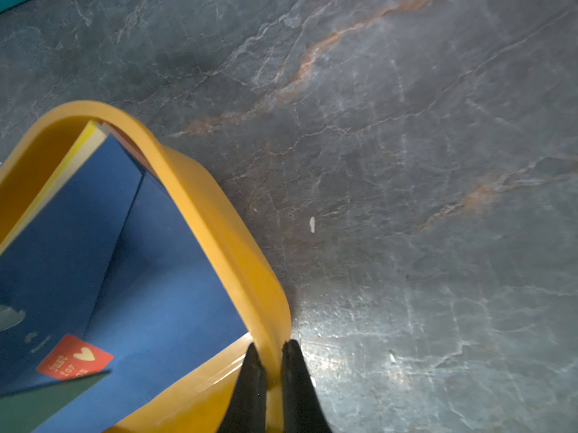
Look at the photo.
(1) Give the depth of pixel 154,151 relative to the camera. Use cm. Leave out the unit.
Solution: 8.2
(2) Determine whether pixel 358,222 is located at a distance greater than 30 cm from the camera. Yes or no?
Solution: No
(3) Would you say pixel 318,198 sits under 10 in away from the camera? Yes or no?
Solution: Yes
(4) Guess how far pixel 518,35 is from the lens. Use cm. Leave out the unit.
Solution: 12.4
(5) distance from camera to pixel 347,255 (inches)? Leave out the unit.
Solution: 5.7
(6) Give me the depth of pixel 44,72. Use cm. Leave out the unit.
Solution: 18.5
